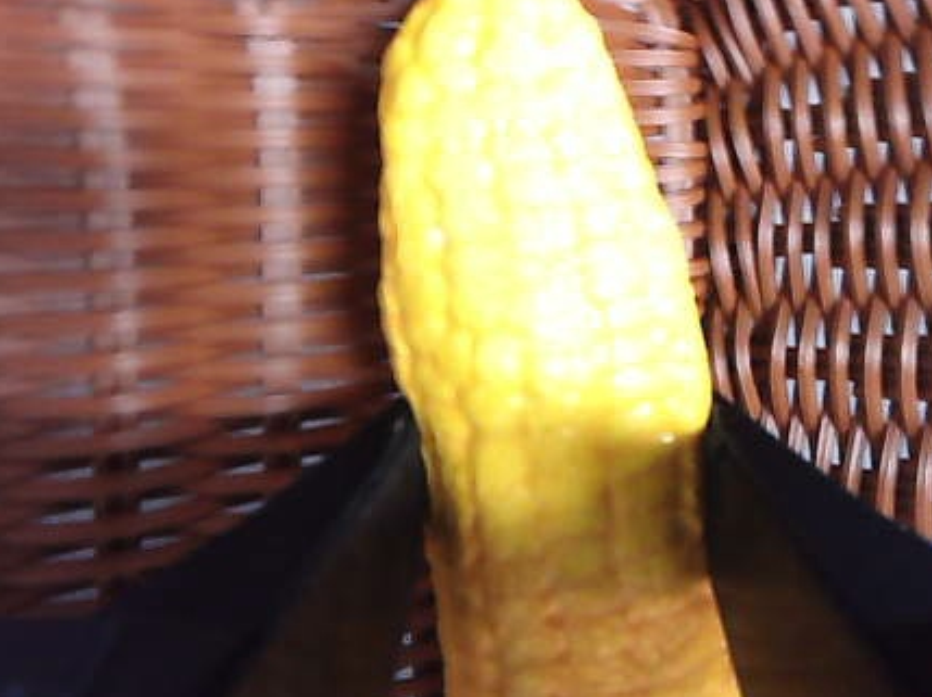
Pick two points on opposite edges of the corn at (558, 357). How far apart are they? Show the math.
Real span: about 3.8 cm
Edges: (399, 384), (701, 334)
Span in pixels = sqrt((701 - 399)^2 + (384 - 334)^2) = 306 px
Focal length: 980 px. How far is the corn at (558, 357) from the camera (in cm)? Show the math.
Distance = focal length * real span / span in pixels = 980 * 3.8 / 306 = 12.2 cm
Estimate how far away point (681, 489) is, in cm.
12.0
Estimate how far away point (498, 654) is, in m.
0.118
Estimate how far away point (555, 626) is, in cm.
11.8
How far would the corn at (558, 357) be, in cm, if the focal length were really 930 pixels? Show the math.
Distance = focal length * real span / span in pixels = 930 * 3.8 / 306 = 11.5 cm
